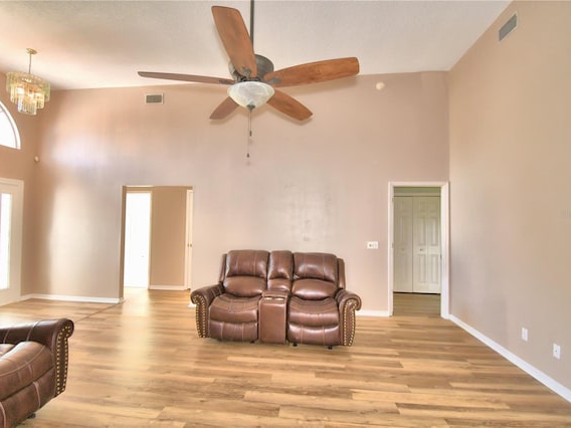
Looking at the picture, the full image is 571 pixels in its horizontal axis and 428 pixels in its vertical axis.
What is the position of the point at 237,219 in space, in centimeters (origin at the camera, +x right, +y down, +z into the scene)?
(-79, 9, 476)

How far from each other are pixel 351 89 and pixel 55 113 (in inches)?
205

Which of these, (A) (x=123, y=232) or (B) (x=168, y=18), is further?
(A) (x=123, y=232)

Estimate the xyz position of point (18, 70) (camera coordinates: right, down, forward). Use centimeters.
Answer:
(-423, -227, 446)

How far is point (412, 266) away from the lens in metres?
6.16

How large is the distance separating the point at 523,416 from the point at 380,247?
2598 mm

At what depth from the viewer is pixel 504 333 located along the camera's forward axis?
10.6 feet

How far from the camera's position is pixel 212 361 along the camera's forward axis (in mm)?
2892

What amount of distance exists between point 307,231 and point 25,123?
5248mm

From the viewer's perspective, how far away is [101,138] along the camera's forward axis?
5.02 m

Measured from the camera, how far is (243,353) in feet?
10.2

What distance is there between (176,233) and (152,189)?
1.09m

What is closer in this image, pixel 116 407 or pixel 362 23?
pixel 116 407

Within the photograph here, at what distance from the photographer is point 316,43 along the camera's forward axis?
3755 mm

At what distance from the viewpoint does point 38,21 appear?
3331 mm

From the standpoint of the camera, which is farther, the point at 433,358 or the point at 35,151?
the point at 35,151

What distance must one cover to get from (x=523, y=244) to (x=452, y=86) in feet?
8.78

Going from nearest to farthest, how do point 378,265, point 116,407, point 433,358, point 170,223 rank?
point 116,407 < point 433,358 < point 378,265 < point 170,223

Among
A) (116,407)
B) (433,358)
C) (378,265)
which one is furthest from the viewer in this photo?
(378,265)

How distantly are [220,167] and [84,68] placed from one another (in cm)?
254

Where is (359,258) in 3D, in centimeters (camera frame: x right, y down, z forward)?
(115, 70, 460)

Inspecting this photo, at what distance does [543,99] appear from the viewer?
107 inches

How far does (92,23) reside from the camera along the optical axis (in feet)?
11.1
